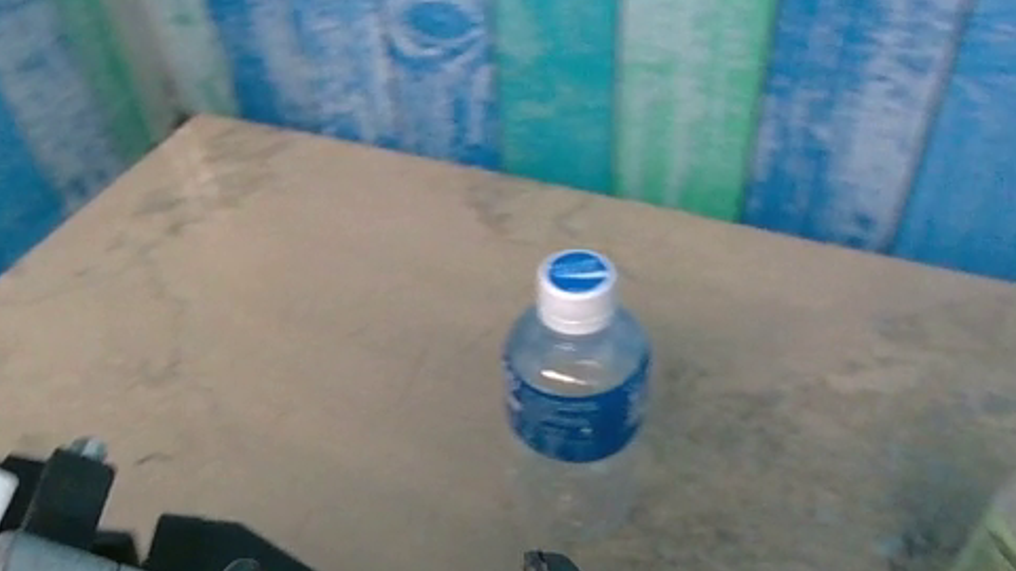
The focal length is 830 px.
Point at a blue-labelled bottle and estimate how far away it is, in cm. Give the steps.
Position in the image: (577, 352)
Edge pixels: (508, 395), (649, 395)
Size in pixels = 649 - 508 = 141 px
Physical size ≈ 6.1 cm
Distance = focal length * physical size / size in pixels = 830 * 6.1 / 141 = 35.9 cm
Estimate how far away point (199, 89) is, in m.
0.820
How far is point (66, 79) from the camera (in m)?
0.756
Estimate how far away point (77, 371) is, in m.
0.579
